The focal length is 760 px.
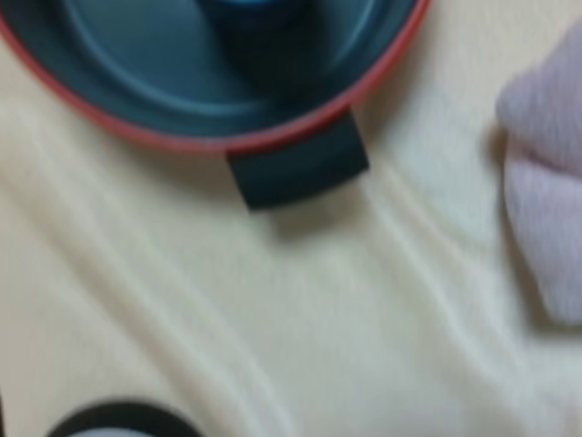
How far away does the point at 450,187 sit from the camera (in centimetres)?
31.3

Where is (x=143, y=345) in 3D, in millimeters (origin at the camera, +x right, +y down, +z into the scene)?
(-62, 53, 319)

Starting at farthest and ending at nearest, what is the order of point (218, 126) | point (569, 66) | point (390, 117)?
1. point (390, 117)
2. point (218, 126)
3. point (569, 66)

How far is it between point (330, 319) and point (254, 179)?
0.311 ft

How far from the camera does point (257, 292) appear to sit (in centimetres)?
31.7

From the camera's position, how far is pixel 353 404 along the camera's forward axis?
10.2cm

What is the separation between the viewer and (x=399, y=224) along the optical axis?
315 mm

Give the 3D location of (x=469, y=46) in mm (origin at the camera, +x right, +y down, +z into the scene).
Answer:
(69, -67, 304)

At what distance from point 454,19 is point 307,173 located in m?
0.099

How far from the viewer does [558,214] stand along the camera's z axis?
0.261 m

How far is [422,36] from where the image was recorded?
302mm

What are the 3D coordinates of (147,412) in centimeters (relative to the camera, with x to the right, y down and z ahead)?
(-5.9, 7.9, 31.1)

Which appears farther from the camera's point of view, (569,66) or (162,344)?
(162,344)

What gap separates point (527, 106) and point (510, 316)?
104mm

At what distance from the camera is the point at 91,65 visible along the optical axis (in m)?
0.291

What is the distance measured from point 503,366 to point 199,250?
0.137m

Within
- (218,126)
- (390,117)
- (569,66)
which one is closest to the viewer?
(569,66)

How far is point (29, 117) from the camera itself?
0.989 feet

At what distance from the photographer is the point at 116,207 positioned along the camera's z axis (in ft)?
1.014

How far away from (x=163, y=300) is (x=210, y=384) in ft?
0.136

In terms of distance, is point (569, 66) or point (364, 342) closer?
point (569, 66)

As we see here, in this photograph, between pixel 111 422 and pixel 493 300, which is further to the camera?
pixel 493 300

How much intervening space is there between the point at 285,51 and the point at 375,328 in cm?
11.9
